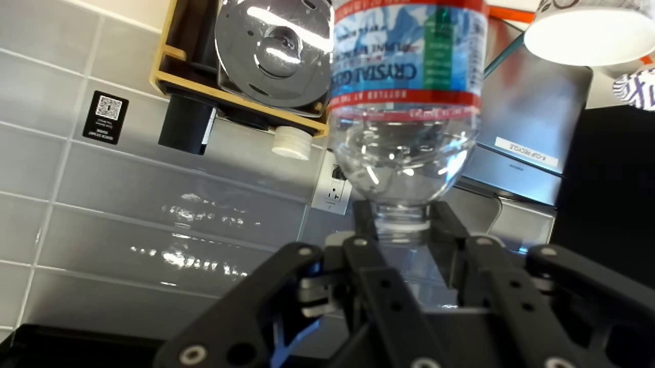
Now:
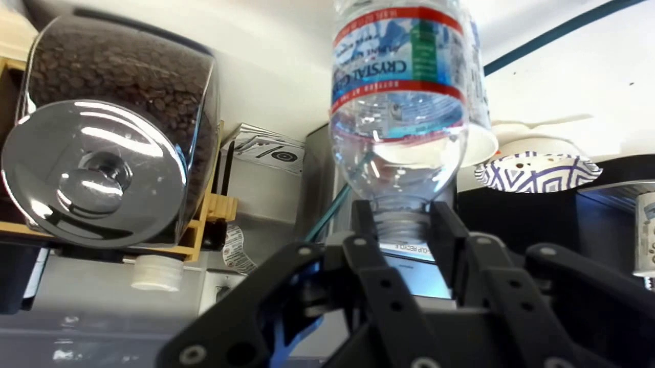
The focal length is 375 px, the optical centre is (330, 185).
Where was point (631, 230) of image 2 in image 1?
out of view
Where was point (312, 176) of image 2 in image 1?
hidden
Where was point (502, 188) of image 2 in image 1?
[641, 105]
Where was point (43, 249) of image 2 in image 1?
[214, 109]
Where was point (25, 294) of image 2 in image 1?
[202, 141]
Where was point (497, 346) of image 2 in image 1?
on the gripper
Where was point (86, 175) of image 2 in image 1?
[273, 43]
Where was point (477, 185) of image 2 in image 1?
[612, 101]
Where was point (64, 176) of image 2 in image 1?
[258, 43]
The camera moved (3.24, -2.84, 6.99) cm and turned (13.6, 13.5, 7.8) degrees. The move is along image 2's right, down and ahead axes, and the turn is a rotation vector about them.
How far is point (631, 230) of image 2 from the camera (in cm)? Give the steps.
Same point in image 1: out of view, so can't triangulate
Depth ≈ 58.4 cm
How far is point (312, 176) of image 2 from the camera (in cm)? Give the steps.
Same point in image 1: hidden, so can't triangulate
Depth ≈ 51.8 cm
